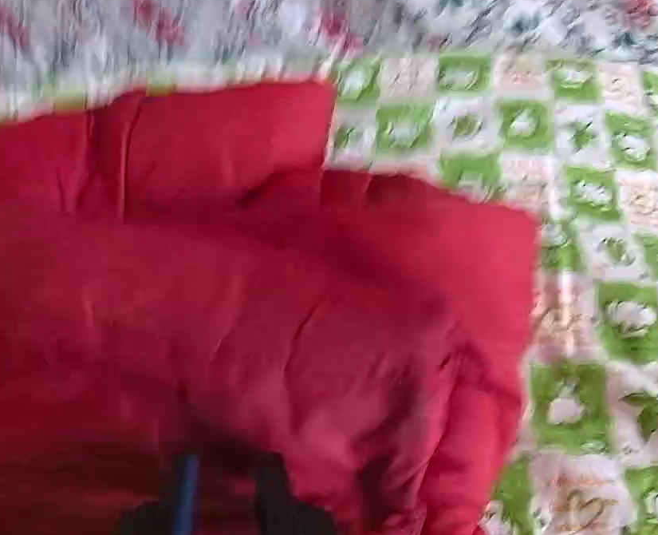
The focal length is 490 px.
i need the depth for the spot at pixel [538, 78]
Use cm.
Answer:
31.5 cm
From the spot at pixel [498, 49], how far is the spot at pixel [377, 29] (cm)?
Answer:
9.4 cm
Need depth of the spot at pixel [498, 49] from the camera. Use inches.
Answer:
13.2 in
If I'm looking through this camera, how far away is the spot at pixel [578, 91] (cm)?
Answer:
30.6 cm
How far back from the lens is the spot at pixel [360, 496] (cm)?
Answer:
12.5 cm
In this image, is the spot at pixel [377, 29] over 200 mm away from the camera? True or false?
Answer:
true
